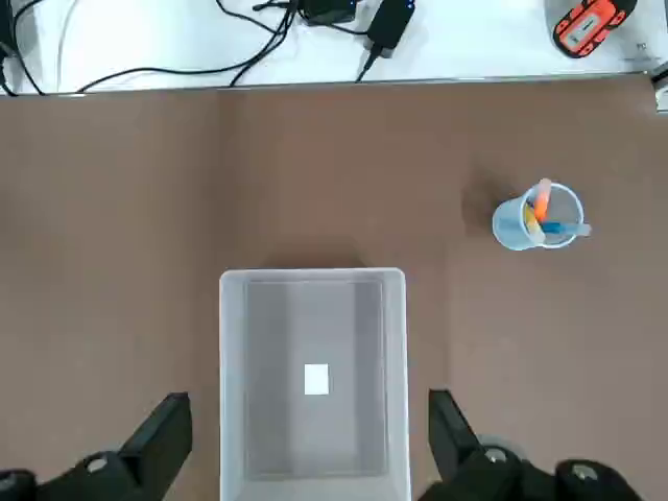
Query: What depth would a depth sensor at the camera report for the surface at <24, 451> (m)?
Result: 0.584 metres
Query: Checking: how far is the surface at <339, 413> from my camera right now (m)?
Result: 0.603 metres
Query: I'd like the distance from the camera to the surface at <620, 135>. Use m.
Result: 0.656 metres
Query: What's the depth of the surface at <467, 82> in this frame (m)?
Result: 0.655 metres
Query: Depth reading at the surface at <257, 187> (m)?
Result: 0.628 metres
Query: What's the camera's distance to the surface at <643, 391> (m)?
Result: 0.622 metres
